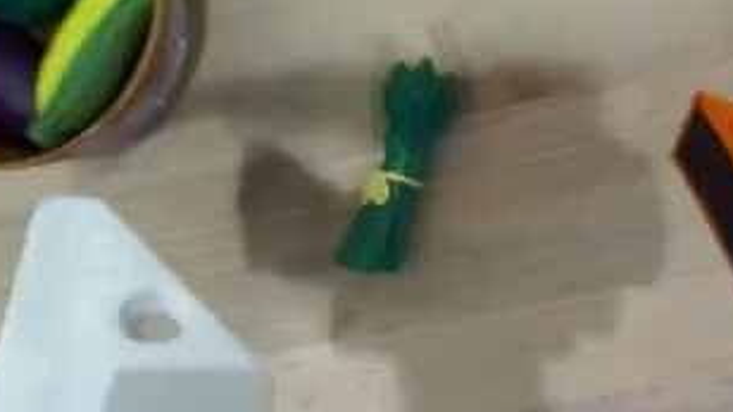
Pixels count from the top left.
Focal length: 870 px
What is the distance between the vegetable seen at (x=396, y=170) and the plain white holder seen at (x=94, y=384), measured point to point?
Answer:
About 290 mm.
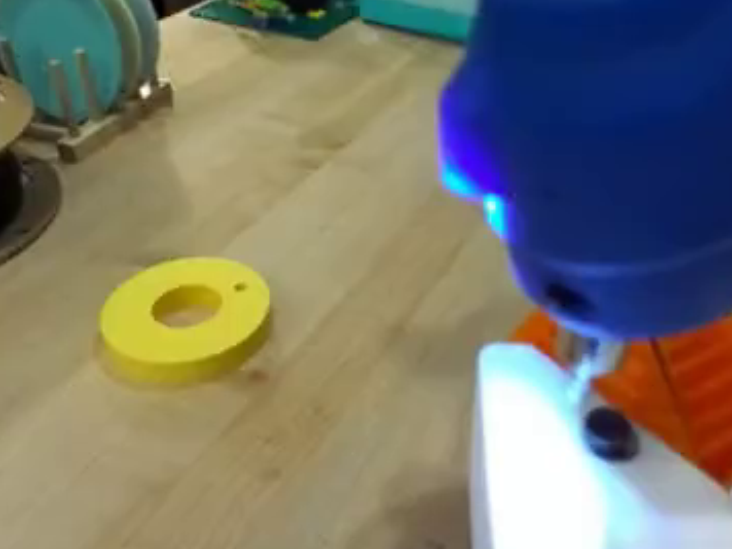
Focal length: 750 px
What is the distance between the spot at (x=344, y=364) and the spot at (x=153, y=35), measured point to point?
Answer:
About 349 mm.
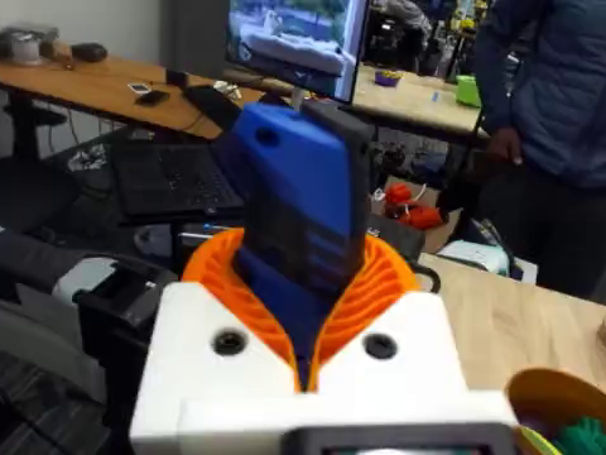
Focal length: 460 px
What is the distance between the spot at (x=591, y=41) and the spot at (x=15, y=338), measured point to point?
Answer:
About 1295 mm.
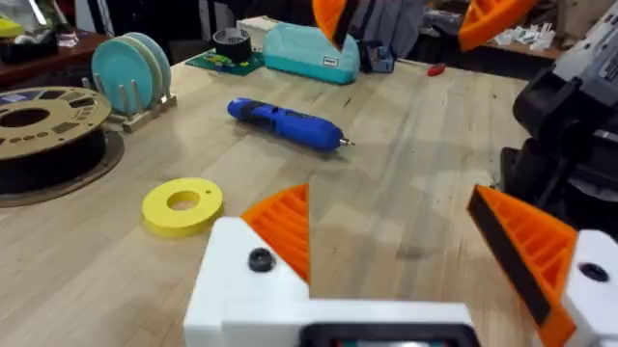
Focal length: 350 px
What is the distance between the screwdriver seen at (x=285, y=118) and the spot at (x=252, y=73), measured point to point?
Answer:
About 301 mm.
